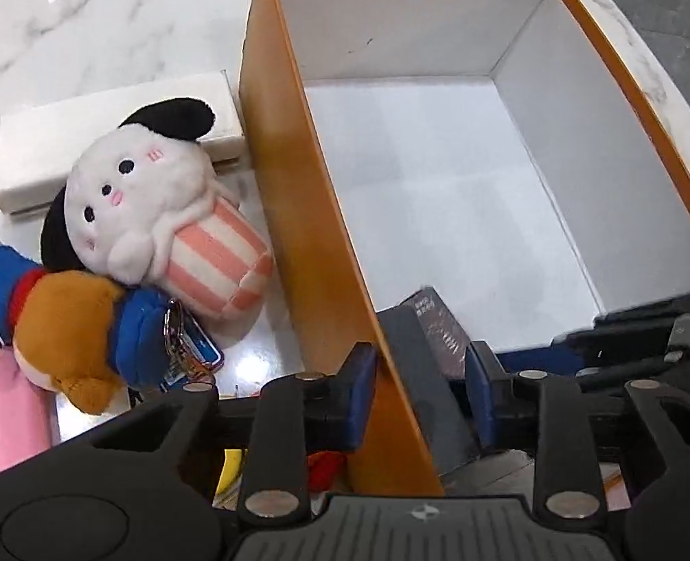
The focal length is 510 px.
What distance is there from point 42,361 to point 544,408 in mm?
202

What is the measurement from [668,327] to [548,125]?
221 mm

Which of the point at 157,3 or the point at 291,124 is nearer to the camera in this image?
the point at 291,124

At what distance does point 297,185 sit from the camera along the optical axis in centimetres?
21.7

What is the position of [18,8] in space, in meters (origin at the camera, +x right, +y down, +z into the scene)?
(-0.284, -0.210, 0.314)

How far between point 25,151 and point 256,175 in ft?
0.477

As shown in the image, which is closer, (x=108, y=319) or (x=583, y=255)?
(x=108, y=319)

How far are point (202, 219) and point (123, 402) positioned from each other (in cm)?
10.8

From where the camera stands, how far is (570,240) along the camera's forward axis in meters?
0.354

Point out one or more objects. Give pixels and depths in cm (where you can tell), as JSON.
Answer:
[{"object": "long white box", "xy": [44, 149], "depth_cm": 25.1}, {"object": "orange box", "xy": [312, 212], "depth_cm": 20.4}, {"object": "marble table", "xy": [78, 1], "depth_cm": 33.0}, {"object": "key ring", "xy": [188, 343]}]

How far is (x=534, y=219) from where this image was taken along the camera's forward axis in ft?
1.159

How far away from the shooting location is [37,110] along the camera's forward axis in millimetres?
258

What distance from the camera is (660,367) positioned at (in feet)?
0.494

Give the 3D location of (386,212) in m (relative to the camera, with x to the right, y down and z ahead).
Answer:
(0.026, -0.044, 0.325)

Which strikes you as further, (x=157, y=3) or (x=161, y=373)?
(x=157, y=3)

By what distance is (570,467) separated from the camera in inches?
2.60

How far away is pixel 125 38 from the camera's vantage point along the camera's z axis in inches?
12.91

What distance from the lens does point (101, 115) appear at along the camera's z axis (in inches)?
10.55
